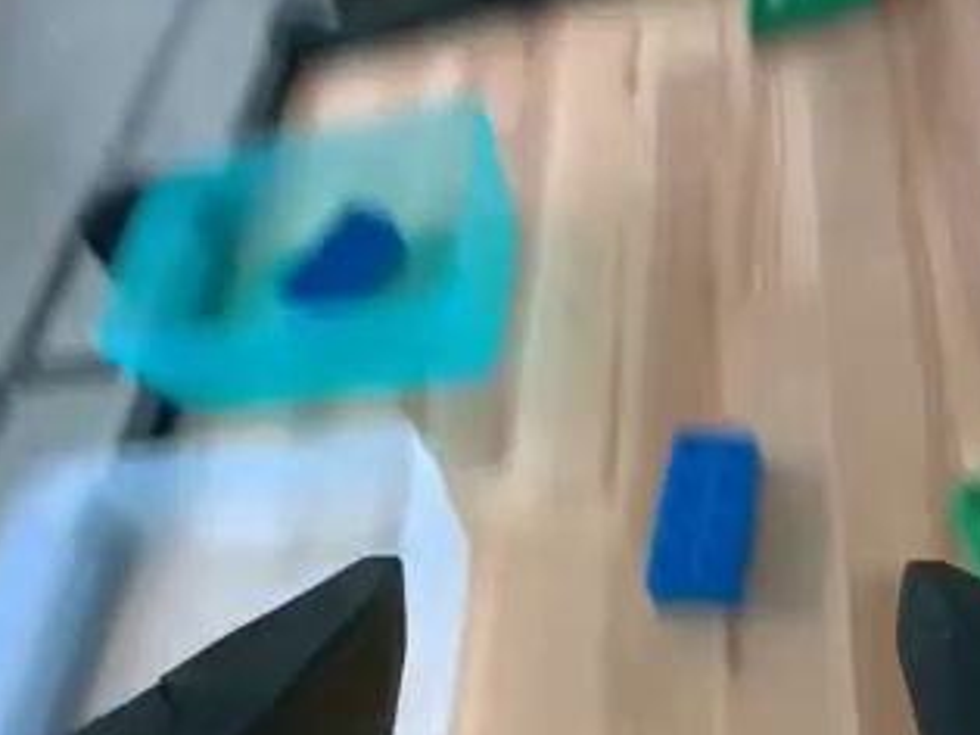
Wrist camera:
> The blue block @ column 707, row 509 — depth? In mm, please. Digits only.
359
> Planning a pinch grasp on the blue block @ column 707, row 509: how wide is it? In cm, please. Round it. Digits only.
3
